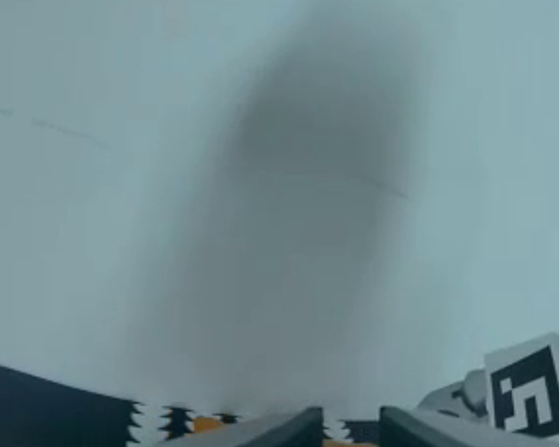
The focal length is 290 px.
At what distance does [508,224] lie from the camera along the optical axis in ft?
1.419

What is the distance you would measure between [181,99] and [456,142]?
380 mm

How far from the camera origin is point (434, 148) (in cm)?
39.0

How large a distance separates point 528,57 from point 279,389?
0.753 metres

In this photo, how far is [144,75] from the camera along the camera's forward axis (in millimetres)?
316

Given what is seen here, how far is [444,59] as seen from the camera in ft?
1.269

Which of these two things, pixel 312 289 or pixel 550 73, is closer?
pixel 312 289

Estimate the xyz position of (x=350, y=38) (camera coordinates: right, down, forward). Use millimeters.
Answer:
(82, -247, 357)

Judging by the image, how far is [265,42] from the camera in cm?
33.8

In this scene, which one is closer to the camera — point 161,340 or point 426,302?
point 161,340

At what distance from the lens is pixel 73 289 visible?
313 millimetres

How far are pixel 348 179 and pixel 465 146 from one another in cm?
21.4

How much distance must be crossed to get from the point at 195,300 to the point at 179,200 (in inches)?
4.49

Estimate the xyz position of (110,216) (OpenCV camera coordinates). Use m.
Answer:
(-0.185, -0.010, 0.319)

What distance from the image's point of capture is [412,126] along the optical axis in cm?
38.1

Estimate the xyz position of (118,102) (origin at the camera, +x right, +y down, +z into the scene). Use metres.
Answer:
(-0.178, -0.132, 0.313)

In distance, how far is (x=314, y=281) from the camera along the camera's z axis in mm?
367

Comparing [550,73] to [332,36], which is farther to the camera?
[550,73]

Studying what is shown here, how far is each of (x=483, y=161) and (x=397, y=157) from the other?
175 mm

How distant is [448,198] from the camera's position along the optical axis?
400 millimetres

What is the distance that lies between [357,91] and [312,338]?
1.084 ft
